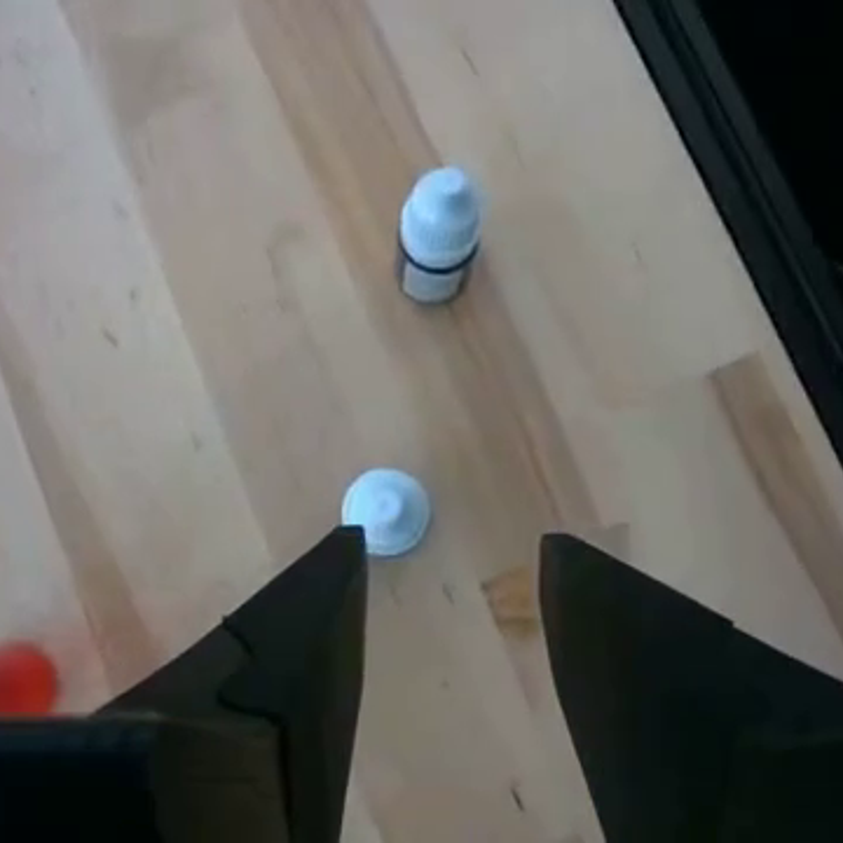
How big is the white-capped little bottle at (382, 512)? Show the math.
Physical size ≈ 1.7 cm
Edge pixels: (343, 512), (429, 512)
Apparent size = 429 - 343 = 86 px
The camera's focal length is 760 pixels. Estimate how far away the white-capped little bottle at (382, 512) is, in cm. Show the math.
Distance = focal length * physical size / apparent size = 760 * 1.7 / 86 = 15.0 cm
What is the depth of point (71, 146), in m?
0.20
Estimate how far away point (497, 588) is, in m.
0.18
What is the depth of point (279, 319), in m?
0.19
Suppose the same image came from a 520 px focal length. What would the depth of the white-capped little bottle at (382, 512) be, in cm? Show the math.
Distance = focal length * physical size / apparent size = 520 * 1.7 / 86 = 10.3 cm
